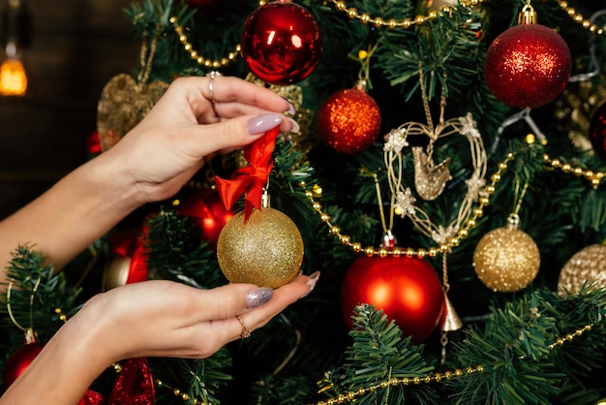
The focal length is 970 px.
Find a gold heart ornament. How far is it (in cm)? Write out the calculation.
Location: (124, 107)
Endpoints: (99, 142), (153, 81)
Span in pixels = sqrt((153 - 99)**2 + (142 - 81)**2) = 81 px
Actual span ~ 7.9 cm
Distance = focal length * actual span / span in pixels = 970 * 7.9 / 81 = 94.6 cm
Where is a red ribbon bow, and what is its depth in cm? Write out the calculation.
Location: (250, 174)
Endpoints: (227, 209), (276, 127)
Span in pixels = sqrt((276 - 227)**2 + (209 - 127)**2) = 96 px
Actual span ~ 7.1 cm
Distance = focal length * actual span / span in pixels = 970 * 7.1 / 96 = 71.7 cm
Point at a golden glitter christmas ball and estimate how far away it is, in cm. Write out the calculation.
Location: (260, 248)
Endpoints: (217, 249), (302, 248)
Span in pixels = sqrt((302 - 217)**2 + (249 - 248)**2) = 85 px
Actual span ~ 6.2 cm
Distance = focal length * actual span / span in pixels = 970 * 6.2 / 85 = 70.8 cm
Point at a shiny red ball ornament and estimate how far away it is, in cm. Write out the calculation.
Location: (396, 293)
Endpoints: (346, 274), (442, 309)
Span in pixels = sqrt((442 - 346)**2 + (309 - 274)**2) = 102 px
Actual span ~ 8.2 cm
Distance = focal length * actual span / span in pixels = 970 * 8.2 / 102 = 78.0 cm
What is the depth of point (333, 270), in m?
0.86
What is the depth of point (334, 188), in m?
0.88
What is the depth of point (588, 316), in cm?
70.3
